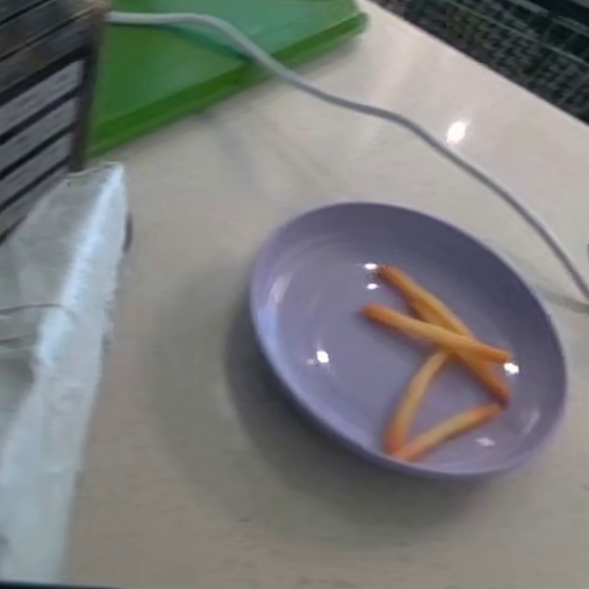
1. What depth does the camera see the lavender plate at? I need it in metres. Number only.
0.488
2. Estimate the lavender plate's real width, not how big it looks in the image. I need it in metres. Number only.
0.192
